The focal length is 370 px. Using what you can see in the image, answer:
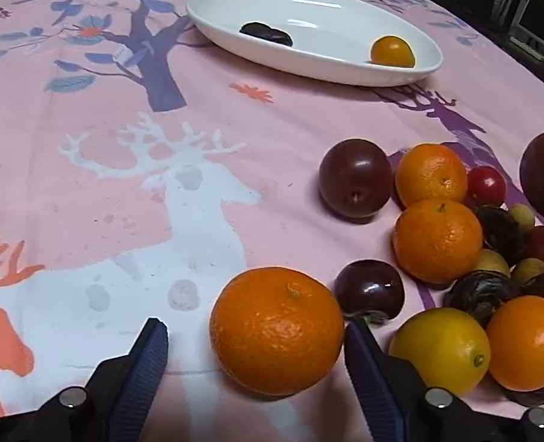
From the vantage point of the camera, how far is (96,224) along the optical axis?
0.159 m

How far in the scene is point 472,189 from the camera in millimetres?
203

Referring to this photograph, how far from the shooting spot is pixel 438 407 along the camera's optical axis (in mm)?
69

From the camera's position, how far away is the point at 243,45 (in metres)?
0.252

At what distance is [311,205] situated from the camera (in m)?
0.189

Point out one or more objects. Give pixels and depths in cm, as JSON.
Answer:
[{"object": "tangerine", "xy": [276, 330], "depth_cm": 10.4}]

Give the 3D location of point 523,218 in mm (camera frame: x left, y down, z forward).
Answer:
(-157, -3, 191)

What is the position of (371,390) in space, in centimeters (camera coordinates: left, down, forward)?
(-2.7, 4.5, 8.9)

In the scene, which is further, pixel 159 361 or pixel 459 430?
pixel 159 361

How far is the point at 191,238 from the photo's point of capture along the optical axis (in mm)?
164

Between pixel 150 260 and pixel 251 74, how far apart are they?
181 mm

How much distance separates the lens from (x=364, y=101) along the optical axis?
0.270 metres

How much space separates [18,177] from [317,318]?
174 millimetres

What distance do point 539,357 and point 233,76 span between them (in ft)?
0.852

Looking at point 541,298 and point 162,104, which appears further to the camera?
point 162,104

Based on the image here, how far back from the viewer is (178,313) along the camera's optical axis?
13.8 cm

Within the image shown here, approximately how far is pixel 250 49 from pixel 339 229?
0.156 metres

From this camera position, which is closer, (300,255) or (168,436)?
(168,436)
